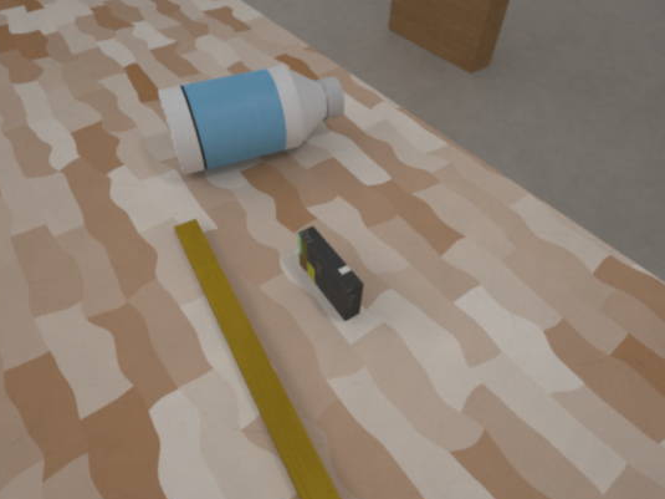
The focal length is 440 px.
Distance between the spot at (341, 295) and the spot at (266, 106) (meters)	0.15 metres
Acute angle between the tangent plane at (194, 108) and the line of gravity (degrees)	56°
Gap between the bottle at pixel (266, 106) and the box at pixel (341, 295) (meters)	0.09 metres
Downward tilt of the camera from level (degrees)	49°
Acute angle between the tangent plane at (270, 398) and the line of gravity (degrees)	90°
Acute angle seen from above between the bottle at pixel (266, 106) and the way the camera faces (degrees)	65°
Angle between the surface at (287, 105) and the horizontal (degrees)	54°
